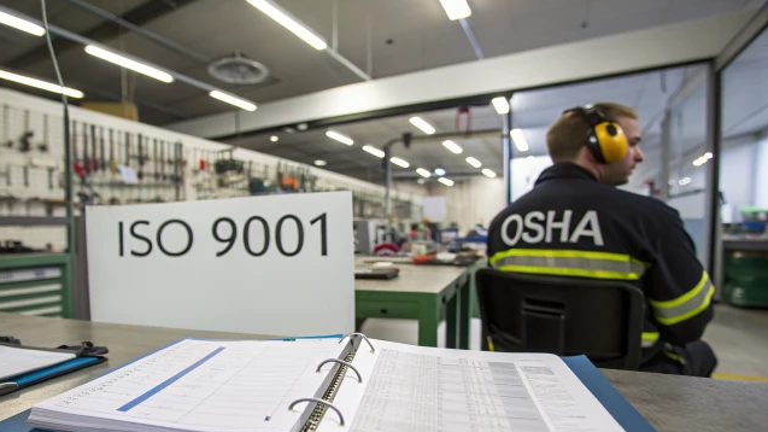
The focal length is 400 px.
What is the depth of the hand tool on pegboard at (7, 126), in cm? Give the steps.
Opposite edges: (7, 105), (7, 147)
True size ≈ 33.2 cm
Size in pixels = 147 - 105 = 42 px
Distance = focal length · true size / size in pixels = 400 · 33.2 / 42 = 316.2 cm
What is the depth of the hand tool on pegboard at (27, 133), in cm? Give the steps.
Opposite edges: (29, 109), (22, 152)
True size ≈ 34.9 cm
Size in pixels = √((29 - 22)² + (152 - 109)²) = 44 px
Distance = focal length · true size / size in pixels = 400 · 34.9 / 44 = 317.3 cm
